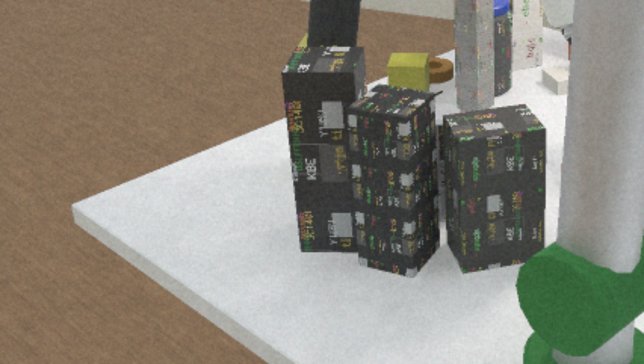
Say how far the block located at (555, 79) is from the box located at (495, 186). 48.9 centimeters.
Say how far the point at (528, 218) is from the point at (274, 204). 34.0 centimeters.
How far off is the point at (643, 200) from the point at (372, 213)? 35.0 centimeters.
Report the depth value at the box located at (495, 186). 101.4 centimeters.
